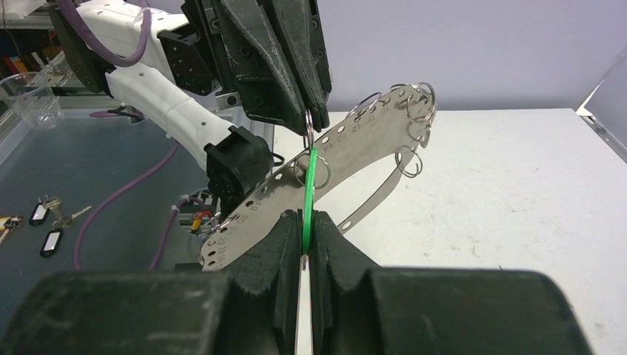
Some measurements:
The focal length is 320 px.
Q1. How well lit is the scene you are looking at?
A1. Brightly and fairly evenly lit

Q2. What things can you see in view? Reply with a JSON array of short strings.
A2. ["robot arm", "black gripper fingers", "bright green strip", "perforated metal strip", "metal rings", "keys", "black key tags", "purple cable", "clear container", "white tabletop", "dark grey surface"]

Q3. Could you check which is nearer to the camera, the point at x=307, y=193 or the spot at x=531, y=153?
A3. point at x=307, y=193

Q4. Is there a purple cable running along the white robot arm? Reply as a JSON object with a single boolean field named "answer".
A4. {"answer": true}

